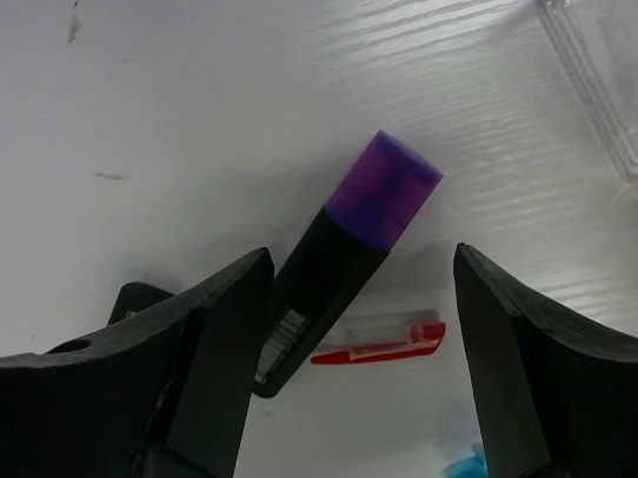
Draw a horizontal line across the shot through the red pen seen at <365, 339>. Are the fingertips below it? no
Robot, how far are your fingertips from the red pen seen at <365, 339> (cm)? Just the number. 4.3
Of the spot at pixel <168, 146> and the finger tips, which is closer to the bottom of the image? the finger tips
